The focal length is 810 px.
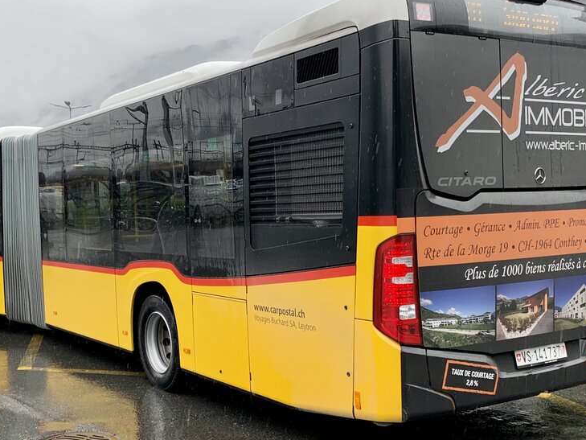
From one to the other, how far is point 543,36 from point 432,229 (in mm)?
1674

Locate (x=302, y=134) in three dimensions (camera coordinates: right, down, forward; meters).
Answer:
(0.07, -0.60, 5.75)

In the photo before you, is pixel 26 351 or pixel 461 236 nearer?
pixel 461 236

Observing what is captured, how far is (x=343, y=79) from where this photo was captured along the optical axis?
5.40 meters

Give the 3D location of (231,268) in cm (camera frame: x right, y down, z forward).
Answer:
(-49, 39, 648)

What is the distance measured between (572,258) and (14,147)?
25.7 ft

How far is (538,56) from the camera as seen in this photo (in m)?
5.71

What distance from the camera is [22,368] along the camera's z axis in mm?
9027

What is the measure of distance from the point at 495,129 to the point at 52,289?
21.0 ft

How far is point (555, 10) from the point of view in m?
5.92

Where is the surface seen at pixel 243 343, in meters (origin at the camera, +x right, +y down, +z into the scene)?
(-0.40, 0.98, 6.37)

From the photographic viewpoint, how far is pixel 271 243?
6037 mm

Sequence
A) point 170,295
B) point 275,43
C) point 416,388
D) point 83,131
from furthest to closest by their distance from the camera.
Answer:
point 83,131, point 170,295, point 275,43, point 416,388

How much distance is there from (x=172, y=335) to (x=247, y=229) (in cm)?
174

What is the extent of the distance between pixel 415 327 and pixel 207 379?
277 cm

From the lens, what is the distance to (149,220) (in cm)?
779

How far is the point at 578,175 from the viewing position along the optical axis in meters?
5.92

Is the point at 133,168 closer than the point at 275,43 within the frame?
No

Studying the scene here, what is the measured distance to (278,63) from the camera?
5993 millimetres

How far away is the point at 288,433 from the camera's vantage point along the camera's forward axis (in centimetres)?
636

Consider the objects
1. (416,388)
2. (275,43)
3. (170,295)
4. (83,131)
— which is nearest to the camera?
(416,388)

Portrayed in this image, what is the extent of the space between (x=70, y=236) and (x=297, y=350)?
459 centimetres

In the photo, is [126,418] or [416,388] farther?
[126,418]
